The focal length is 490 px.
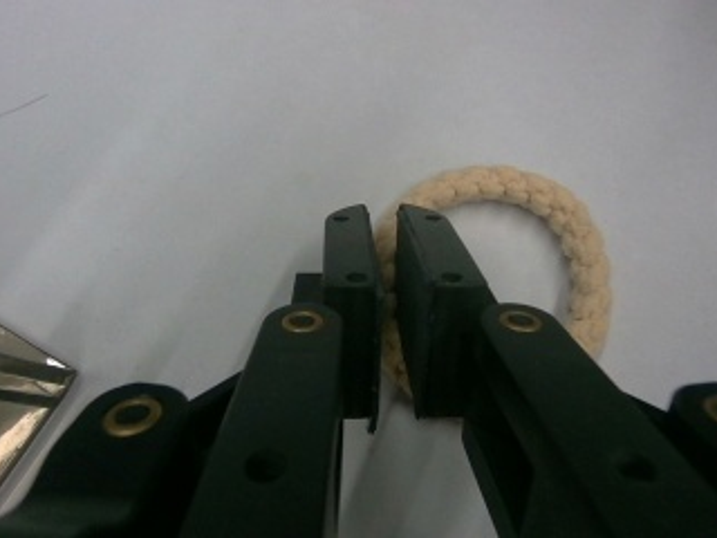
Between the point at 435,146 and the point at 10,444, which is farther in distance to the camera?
the point at 435,146

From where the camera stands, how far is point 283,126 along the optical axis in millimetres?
125

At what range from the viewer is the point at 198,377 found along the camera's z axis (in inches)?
4.03

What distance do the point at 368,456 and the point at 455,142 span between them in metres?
0.079

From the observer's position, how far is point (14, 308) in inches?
4.21

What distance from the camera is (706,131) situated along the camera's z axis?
12.8 cm

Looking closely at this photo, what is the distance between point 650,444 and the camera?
1.92 inches

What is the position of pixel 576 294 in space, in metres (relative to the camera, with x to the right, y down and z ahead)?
(0.049, 0.006, 0.110)

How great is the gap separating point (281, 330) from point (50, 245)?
0.078 meters

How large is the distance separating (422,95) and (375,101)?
1.3 cm

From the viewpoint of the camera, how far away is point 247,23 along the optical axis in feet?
0.451

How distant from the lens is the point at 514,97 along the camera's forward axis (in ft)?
0.427

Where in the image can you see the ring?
[545, 263]

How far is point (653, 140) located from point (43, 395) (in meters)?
0.153

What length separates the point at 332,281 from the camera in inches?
2.98

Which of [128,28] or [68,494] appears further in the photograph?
[128,28]

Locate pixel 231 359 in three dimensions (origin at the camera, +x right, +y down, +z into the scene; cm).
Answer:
(-2.7, 2.0, 10.4)

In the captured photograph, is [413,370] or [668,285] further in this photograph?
[668,285]
